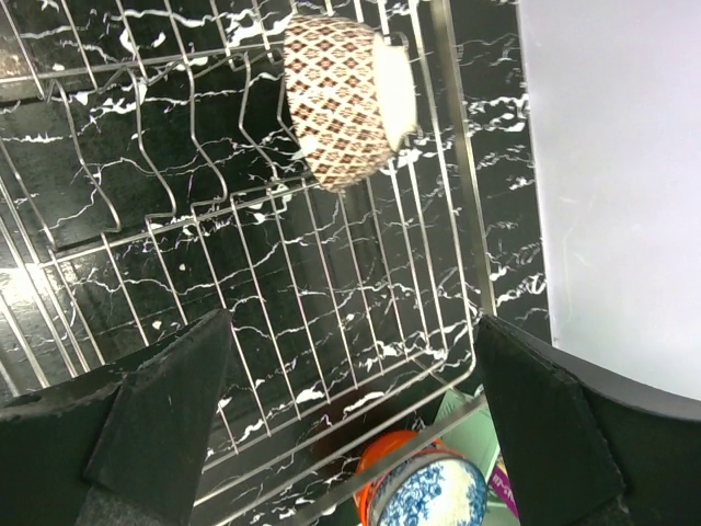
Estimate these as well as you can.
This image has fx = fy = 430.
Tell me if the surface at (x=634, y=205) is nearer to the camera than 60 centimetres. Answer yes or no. Yes.
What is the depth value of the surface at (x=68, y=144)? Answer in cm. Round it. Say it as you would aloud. Twenty-nine centimetres.
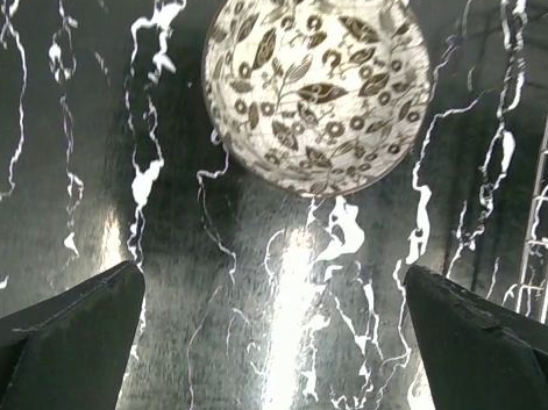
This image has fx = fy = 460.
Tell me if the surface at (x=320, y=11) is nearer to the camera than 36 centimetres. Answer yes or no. Yes.
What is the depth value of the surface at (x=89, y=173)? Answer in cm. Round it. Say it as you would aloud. Twenty-six centimetres.
